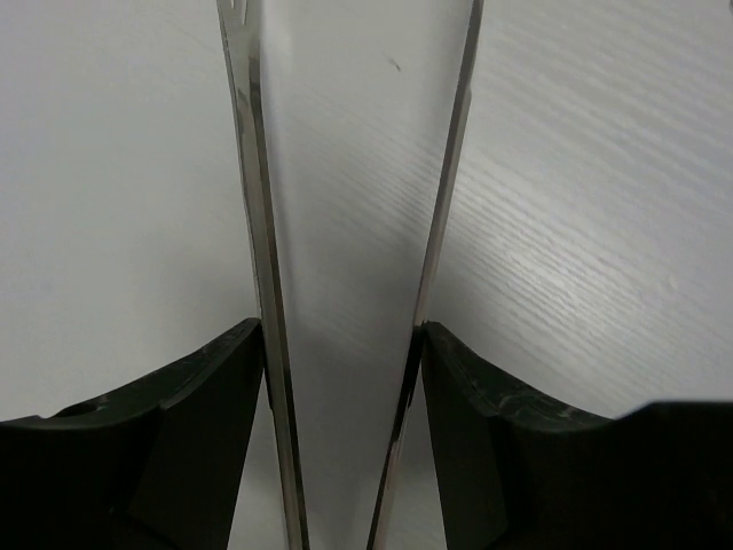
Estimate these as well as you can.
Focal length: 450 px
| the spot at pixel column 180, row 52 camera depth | 17.6 centimeters |
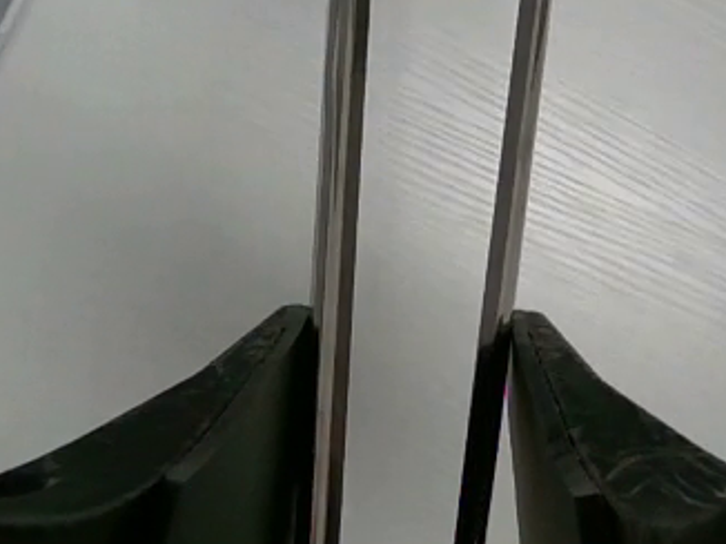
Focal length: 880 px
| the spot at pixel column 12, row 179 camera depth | 37.8 centimeters |
